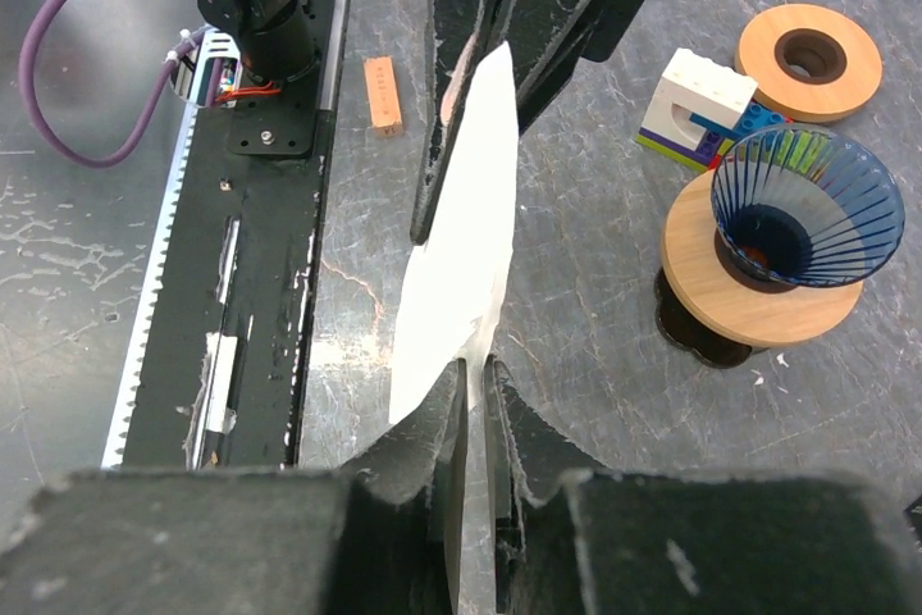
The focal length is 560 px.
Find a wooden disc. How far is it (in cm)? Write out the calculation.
Pixel: (798, 35)
Edges: (742, 36), (875, 89)
Size in pixels = √((875 − 742)² + (89 − 36)²) = 143 px
True size ≈ 11.8 cm
Distance from the camera = focal length × true size / size in pixels = 560 × 11.8 / 143 = 46.2 cm
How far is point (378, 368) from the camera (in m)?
0.405
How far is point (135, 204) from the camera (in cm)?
44.7
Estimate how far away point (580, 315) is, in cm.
41.9
